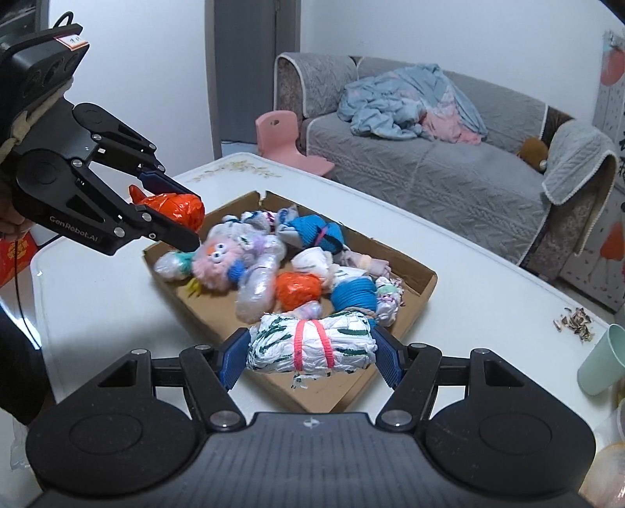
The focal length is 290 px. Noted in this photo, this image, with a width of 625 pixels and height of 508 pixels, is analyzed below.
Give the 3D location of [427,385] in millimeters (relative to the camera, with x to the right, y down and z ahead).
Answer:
(30, 31, 70)

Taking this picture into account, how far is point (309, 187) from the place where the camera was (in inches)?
19.16

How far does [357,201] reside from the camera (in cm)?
45.2

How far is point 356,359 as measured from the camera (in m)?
0.121

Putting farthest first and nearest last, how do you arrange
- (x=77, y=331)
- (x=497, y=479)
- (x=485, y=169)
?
(x=485, y=169), (x=77, y=331), (x=497, y=479)

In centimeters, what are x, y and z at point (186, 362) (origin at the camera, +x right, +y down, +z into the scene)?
(-4.2, 2.9, 8.3)

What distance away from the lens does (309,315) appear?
0.835 ft

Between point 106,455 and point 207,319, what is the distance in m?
0.242

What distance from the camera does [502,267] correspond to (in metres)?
0.340

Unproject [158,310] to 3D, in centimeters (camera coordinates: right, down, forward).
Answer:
(-17.3, 4.1, 27.7)

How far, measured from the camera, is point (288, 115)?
3.583 feet

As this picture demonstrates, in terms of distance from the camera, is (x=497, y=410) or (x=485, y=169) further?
(x=485, y=169)

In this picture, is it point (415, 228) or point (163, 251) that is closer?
point (163, 251)

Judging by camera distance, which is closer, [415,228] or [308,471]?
[308,471]

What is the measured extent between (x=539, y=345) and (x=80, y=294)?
56.5cm

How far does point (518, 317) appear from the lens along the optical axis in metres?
0.275

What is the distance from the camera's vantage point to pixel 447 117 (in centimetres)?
98.5

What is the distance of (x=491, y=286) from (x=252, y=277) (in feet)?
0.924

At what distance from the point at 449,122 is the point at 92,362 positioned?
1.310 m

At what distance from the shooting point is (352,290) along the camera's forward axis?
0.850 ft

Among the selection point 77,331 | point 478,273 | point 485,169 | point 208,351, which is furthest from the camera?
point 485,169

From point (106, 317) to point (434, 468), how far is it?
13.60 inches

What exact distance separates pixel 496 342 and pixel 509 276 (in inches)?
4.85
